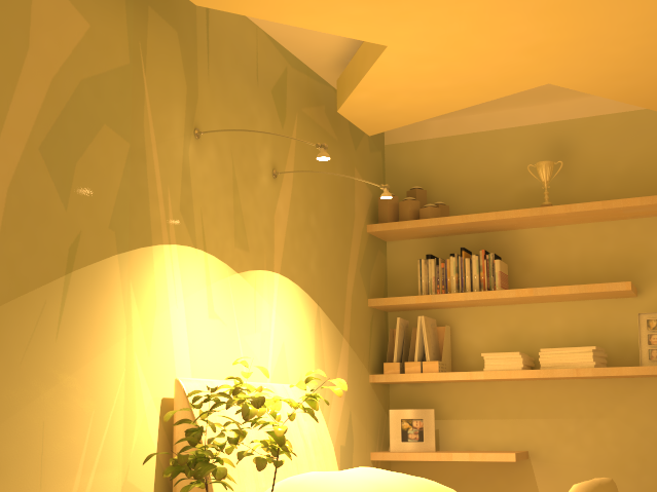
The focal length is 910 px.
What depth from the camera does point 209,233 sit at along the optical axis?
3.38 metres

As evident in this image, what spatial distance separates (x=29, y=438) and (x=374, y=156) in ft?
9.95

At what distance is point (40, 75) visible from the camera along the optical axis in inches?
103

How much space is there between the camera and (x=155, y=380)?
2.99 metres

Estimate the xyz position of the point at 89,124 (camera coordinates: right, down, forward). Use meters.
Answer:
(-0.73, -0.37, 2.80)

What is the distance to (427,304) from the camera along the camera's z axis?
4.75 metres

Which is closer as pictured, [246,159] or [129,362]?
[129,362]

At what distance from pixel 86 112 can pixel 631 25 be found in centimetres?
196

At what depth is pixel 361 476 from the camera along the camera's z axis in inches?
123

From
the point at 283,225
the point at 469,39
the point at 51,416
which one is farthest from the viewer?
the point at 283,225

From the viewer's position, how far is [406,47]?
3.52 metres

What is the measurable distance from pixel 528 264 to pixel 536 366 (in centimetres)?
54

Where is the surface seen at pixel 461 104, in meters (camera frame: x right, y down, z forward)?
(0.60, -0.64, 4.15)

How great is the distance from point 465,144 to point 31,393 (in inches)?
125

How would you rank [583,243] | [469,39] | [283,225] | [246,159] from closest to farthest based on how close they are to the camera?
[469,39] < [246,159] < [283,225] < [583,243]

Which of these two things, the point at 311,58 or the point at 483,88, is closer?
the point at 483,88

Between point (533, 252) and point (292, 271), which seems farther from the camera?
point (533, 252)

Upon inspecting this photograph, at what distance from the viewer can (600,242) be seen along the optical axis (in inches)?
184

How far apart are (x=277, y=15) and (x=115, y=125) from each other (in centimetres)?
73

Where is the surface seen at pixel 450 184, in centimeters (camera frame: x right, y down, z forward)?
(68, -34, 505)

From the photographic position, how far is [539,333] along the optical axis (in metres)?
4.71

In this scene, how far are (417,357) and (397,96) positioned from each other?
1407 mm

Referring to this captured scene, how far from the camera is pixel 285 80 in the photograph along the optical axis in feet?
13.5
